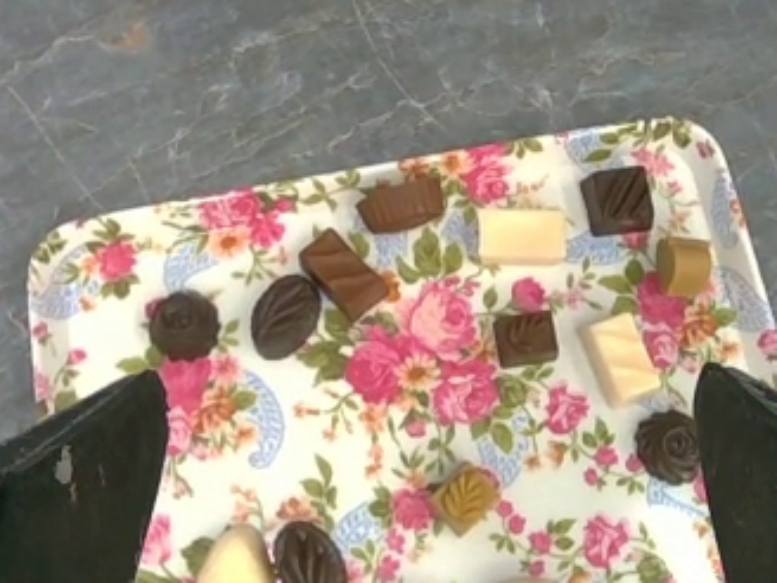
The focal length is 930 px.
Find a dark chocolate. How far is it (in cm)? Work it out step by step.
Location: (619, 197)
Endpoints: (612, 169), (622, 232)
Size in pixels = sqrt((622 - 612)**2 + (232 - 169)**2) = 64 px
True size ~ 2.7 cm
Depth = focal length * true size / size in pixels = 930 * 2.7 / 64 = 39.2 cm
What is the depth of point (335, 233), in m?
0.386
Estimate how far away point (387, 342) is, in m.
0.385
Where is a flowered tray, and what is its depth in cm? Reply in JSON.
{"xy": [335, 434], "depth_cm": 37.4}
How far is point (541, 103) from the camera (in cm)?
42.0
